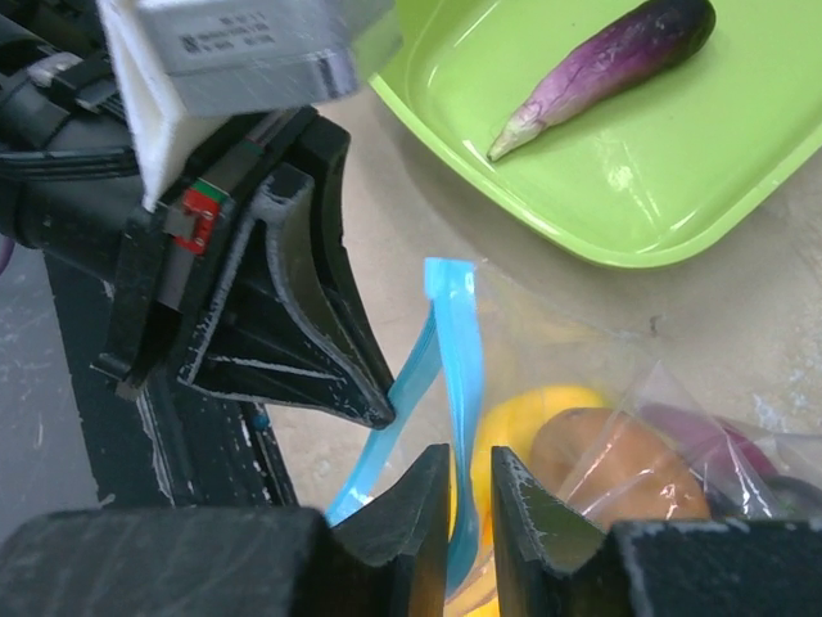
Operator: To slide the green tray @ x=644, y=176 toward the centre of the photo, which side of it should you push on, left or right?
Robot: right
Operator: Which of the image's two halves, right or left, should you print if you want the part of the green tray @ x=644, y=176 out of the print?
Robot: left
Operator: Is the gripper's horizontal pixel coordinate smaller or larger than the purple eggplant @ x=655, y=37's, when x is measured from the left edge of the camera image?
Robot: smaller
